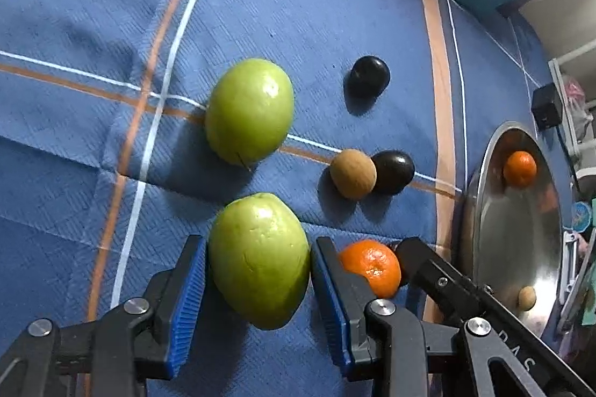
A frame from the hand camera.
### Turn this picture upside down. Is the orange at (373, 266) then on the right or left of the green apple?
left

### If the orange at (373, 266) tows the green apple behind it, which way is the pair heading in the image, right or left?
right

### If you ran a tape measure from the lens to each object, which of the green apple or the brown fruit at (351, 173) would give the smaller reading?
the green apple

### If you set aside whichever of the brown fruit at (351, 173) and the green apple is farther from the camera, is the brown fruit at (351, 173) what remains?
no

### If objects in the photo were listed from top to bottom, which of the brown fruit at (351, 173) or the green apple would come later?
the green apple

